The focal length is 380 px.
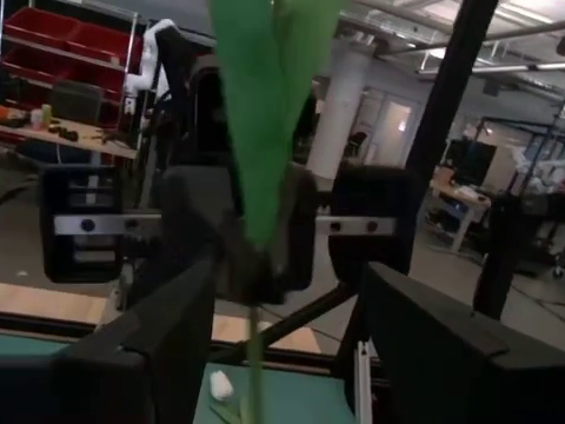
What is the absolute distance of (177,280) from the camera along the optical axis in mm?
89

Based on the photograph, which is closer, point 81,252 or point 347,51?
point 81,252

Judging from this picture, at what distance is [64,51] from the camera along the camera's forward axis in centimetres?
327.1

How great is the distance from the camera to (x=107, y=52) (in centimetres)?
335.4

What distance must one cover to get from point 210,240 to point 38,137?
272.1 cm

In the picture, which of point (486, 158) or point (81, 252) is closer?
point (81, 252)

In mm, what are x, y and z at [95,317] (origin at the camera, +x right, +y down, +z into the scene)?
(-342, 193, 672)

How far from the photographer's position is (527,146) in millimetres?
4883

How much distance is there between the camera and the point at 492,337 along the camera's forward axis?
0.220 ft

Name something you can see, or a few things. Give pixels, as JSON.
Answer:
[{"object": "stem", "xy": [253, 355]}]

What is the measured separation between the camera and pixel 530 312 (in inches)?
140.24

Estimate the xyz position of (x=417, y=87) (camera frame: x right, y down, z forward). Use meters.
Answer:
(1.776, -1.646, 5.173)

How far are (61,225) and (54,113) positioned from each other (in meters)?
3.483

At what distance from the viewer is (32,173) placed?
3.708 m

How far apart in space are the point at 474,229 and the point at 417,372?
542.8 centimetres

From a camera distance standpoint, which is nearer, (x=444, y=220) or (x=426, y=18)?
(x=426, y=18)

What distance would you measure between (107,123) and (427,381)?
3.642 metres

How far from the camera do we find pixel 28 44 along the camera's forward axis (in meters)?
3.220
